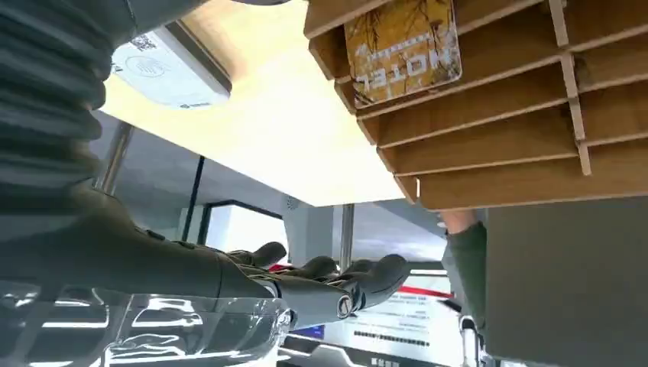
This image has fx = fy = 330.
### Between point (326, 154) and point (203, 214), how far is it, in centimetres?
About 376.9 centimetres apart.

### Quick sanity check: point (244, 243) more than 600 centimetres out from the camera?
no

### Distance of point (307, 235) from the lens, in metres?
Roughly 1.512 metres.

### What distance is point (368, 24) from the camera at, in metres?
Approximately 0.158 metres.

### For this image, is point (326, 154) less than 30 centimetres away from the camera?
no

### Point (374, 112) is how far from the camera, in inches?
Approximately 7.2 inches.

